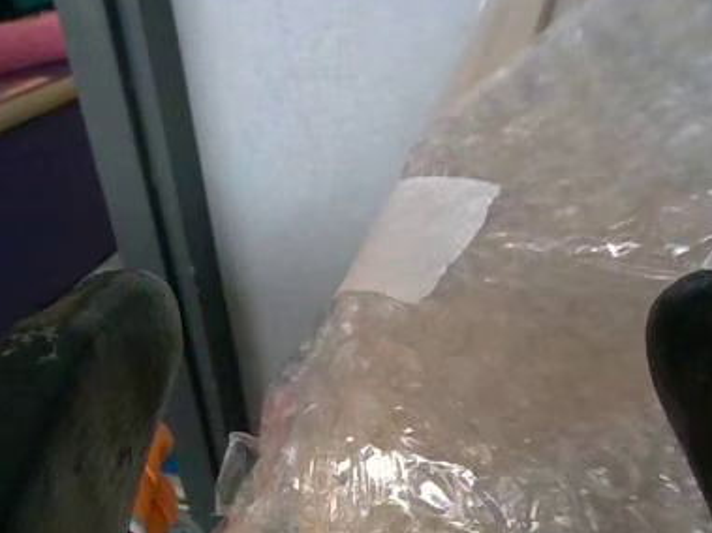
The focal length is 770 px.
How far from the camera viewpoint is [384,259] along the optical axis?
0.16 m

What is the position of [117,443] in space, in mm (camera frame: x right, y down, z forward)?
(-25, 19, 81)

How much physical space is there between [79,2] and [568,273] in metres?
0.58

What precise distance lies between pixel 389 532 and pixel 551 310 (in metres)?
0.05

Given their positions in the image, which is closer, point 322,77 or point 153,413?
point 153,413

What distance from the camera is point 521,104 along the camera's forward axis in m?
0.17

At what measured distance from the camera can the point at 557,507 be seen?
0.13 metres

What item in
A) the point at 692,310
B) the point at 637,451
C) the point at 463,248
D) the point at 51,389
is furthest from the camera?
the point at 463,248

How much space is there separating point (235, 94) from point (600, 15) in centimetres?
55.2

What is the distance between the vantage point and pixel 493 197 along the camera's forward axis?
158mm

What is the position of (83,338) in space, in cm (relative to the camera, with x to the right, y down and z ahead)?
(-2.7, 0.7, 7.6)

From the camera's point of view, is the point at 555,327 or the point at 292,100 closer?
the point at 555,327

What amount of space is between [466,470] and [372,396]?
2.3 cm

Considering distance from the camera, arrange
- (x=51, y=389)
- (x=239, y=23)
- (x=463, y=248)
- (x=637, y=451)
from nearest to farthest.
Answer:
(x=51, y=389)
(x=637, y=451)
(x=463, y=248)
(x=239, y=23)

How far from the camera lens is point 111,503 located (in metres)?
0.08

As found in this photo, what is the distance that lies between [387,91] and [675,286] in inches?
22.82

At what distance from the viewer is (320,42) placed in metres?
0.65

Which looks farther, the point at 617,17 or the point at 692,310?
the point at 617,17

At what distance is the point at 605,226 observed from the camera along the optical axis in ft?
0.48

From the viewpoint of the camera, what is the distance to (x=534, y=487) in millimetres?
128

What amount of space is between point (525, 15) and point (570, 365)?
19.0 cm

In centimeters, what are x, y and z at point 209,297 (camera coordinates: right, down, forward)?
(-15.1, 3.2, 79.5)

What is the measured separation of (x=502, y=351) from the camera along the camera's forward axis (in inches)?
5.47
